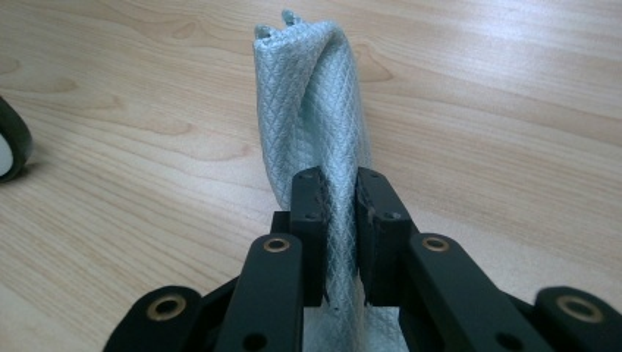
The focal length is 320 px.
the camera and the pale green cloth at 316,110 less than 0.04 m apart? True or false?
false

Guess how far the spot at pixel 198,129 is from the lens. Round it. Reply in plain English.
Roughly 0.15 m.

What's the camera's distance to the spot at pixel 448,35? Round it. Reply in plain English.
It's about 0.16 m away.

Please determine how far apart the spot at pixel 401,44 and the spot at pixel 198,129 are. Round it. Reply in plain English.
0.11 m or so.

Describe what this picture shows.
A black two-fingered gripper pinches a folded, pale blue-green textured cloth above a light wood-grain surface, with part of a dark round object at the left edge.

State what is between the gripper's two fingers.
A light blue-green cloth

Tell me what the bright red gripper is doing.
The gripper is black, not red, and it is holding a cloth.

